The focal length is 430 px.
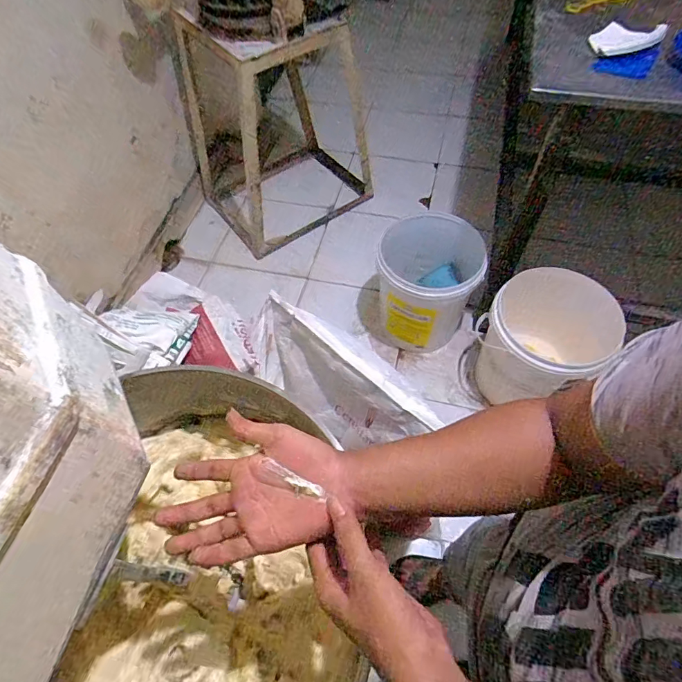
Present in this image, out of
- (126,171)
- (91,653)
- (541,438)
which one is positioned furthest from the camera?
(126,171)

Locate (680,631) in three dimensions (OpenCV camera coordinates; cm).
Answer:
(15.0, 12.9, 19.0)

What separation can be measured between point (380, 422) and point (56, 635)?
0.491 metres

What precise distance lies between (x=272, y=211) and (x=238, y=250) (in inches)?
10.36

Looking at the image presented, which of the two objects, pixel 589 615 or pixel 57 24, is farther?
pixel 57 24

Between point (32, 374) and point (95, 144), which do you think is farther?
point (95, 144)

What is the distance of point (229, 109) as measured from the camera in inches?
77.22

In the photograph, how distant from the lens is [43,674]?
0.975ft

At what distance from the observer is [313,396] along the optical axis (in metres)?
0.813

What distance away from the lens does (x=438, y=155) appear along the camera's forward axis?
2.145 metres

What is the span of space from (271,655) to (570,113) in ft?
3.260

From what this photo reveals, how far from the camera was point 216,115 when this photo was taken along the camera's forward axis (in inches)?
77.94

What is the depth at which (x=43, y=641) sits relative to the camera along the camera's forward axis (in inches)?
11.58

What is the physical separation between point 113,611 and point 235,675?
18.1 cm

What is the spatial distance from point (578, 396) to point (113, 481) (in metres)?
0.372

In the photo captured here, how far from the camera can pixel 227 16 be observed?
148.3 cm

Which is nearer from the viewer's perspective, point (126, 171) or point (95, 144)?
point (95, 144)

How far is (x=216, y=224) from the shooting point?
207.9 cm

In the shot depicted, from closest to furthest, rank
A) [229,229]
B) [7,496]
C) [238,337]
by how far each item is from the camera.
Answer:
[7,496], [238,337], [229,229]

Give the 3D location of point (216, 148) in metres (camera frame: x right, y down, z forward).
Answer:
(-0.607, -0.941, 2.101)

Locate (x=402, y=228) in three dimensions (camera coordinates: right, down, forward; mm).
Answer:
(207, -376, 1439)

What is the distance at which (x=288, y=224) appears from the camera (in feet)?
7.240

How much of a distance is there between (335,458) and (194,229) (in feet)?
6.364
